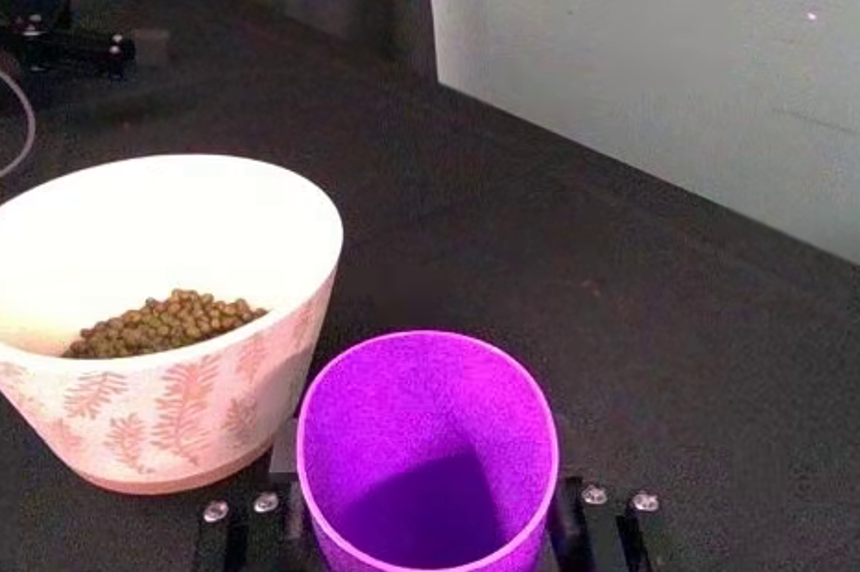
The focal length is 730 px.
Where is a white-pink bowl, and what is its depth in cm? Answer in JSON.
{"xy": [181, 406], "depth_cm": 21.2}
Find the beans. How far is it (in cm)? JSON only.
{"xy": [163, 323], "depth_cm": 30.1}
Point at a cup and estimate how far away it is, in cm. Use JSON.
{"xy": [427, 475], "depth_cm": 16.8}
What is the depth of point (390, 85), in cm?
59.1
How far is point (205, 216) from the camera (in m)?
0.310
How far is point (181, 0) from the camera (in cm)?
85.1
